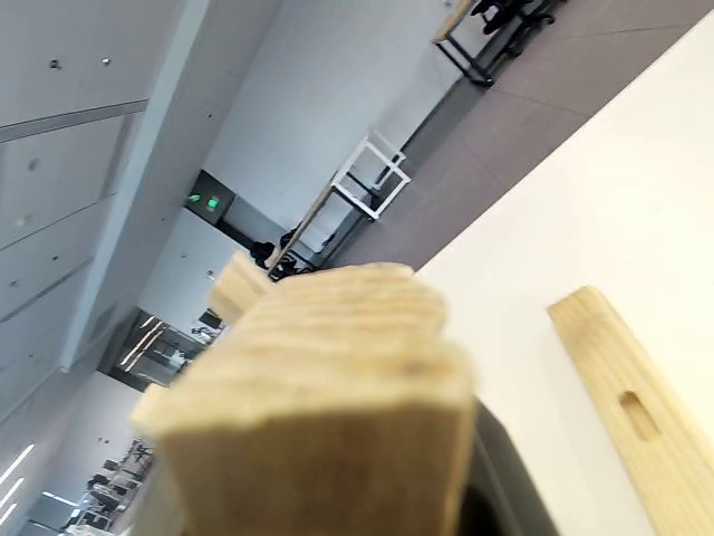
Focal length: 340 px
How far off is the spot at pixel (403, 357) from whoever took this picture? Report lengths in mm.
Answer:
77 millimetres
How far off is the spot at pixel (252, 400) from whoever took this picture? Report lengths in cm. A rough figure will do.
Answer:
6 centimetres
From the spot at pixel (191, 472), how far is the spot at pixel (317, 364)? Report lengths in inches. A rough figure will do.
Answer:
1 inch
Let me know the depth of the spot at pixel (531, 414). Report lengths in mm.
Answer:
255 millimetres
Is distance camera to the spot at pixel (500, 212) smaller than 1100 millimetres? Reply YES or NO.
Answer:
YES
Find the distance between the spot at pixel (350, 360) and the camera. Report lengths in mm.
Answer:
71 millimetres
